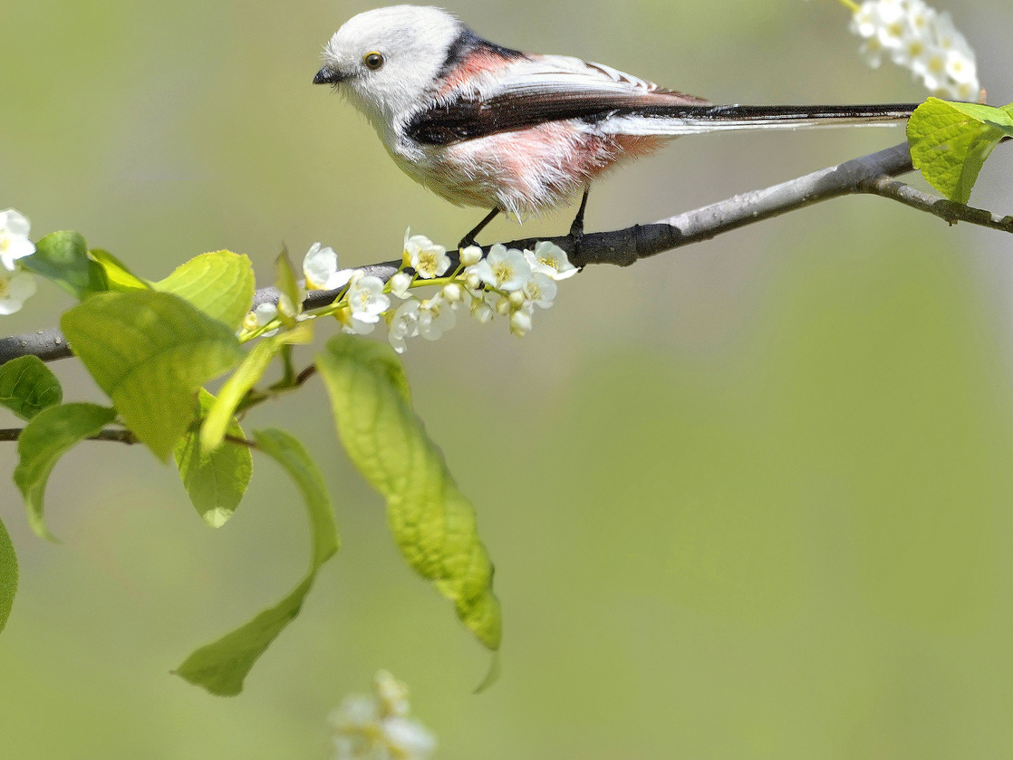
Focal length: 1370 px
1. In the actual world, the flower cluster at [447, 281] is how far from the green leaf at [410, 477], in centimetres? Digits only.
7.3
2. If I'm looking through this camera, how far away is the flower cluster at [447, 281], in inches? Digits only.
13.4
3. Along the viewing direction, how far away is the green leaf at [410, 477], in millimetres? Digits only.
279
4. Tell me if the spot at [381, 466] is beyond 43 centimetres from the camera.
No.
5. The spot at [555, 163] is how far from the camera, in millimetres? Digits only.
493
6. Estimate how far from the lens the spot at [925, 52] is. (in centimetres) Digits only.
46.7
